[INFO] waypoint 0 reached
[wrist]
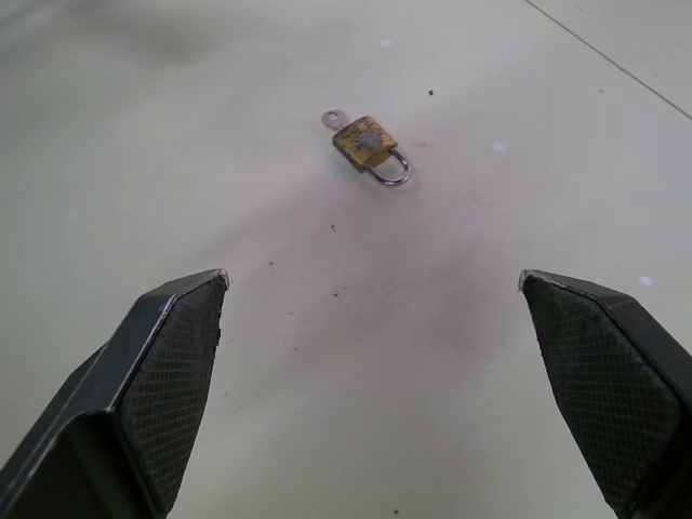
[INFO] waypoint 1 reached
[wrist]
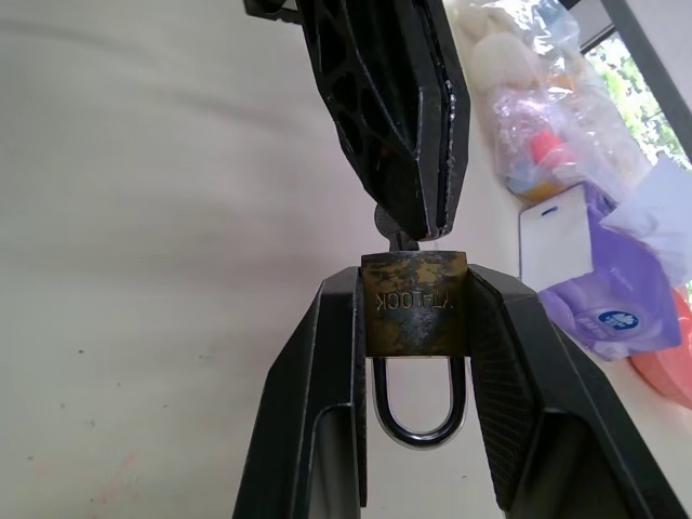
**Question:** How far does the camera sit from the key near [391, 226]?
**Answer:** Approximately 10.8 cm.

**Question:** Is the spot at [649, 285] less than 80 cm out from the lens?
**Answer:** Yes.

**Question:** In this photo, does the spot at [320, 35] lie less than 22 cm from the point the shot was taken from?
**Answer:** Yes.

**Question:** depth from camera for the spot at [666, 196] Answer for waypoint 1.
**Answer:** Approximately 30.0 cm.

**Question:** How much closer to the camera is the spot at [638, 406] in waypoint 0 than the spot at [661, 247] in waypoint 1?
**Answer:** 25.0 cm.

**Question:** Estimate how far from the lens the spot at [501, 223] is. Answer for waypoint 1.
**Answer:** Approximately 36.0 cm.

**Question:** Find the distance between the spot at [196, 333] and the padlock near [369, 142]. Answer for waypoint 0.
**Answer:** Approximately 15.8 cm.

